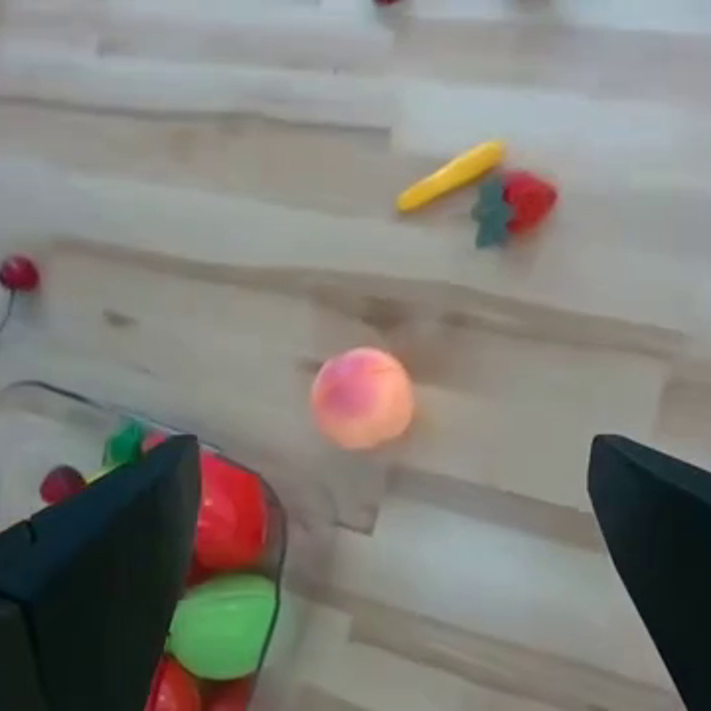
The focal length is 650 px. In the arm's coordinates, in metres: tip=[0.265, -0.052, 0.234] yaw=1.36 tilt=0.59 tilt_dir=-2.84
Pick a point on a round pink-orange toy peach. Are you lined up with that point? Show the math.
Round pink-orange toy peach: at (362, 386)
Going straight down, the gripper lands at: (520, 455)
Error right in the picture ≈ -0.073 m
Error up in the picture ≈ 0.035 m
Picture right, in the arm's axes = (cos(yaw), sin(yaw)) = (cos(1.36), sin(1.36)) = (0.209, 0.978)
Picture up, in the arm's axes = (-sin(yaw), cos(yaw)) = (-0.978, 0.209)
Move = error right · picture right + error up · picture up = -0.073 · (0.209, 0.978) + 0.035 · (-0.978, 0.209) = (-0.049, -0.064) m
Goal = tip + move = (0.265, -0.052) + (-0.049, -0.064) = (0.216, -0.116) m
Length of the move = √((-0.049)² + (-0.064)²) = 0.081 m
Lined up (within 0.02 m)? 0.081 ≥ 0.02, so no
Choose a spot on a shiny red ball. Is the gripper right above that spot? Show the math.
Shiny red ball: at (20, 273)
Going straight down, the gripper lands at: (520, 455)
Error right in the picture ≈ -0.318 m
Error up in the picture ≈ 0.120 m
Picture right, in the arm's axes = (cos(yaw), sin(yaw)) = (cos(1.36), sin(1.36)) = (0.209, 0.978)
Picture up, in the arm's axes = (-sin(yaw), cos(yaw)) = (-0.978, 0.209)
Move = error right · picture right + error up · picture up = -0.318 · (0.209, 0.978) + 0.120 · (-0.978, 0.209) = (-0.184, -0.286) m
Goal = tip + move = (0.265, -0.052) + (-0.184, -0.286) = (0.081, -0.338) m
Length of the move = √((-0.184)² + (-0.286)²) = 0.340 m
Lined up (within 0.02 m)? 0.340 ≥ 0.02, so no
